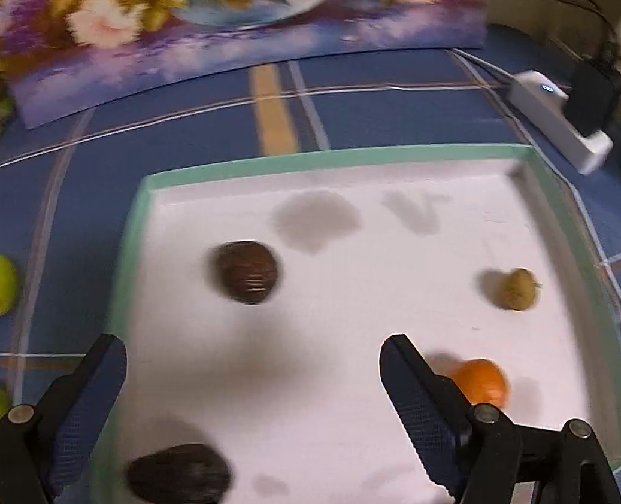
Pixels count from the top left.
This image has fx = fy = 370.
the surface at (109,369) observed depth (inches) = 3.4
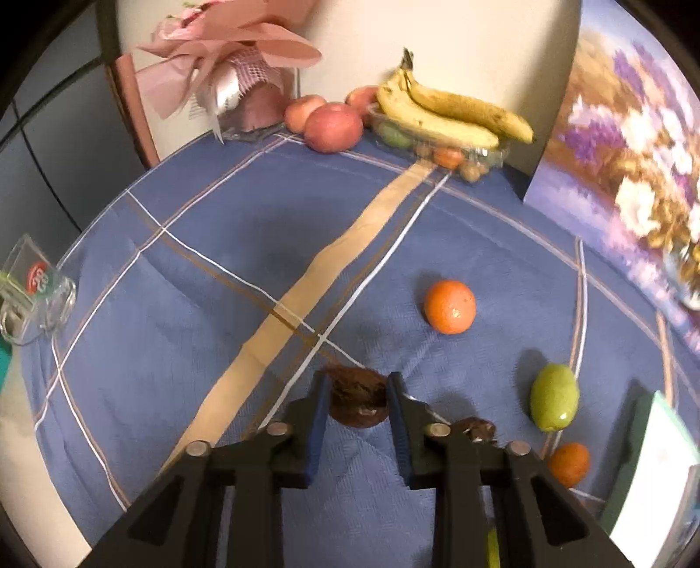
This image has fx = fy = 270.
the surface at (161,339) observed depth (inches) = 6.9
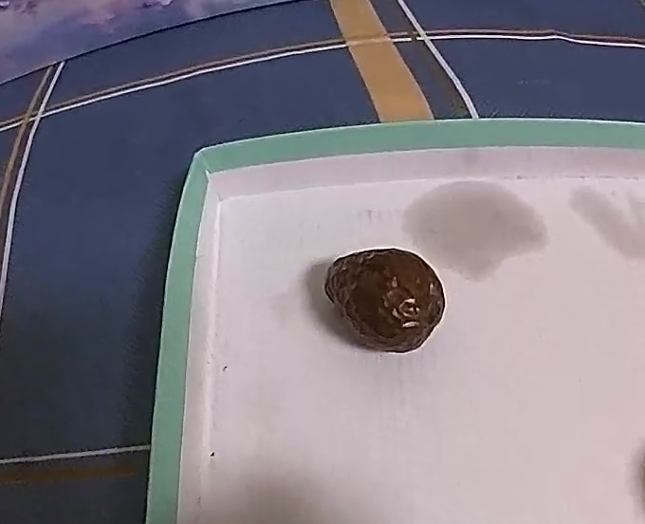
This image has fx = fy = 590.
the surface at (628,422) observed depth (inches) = 7.2
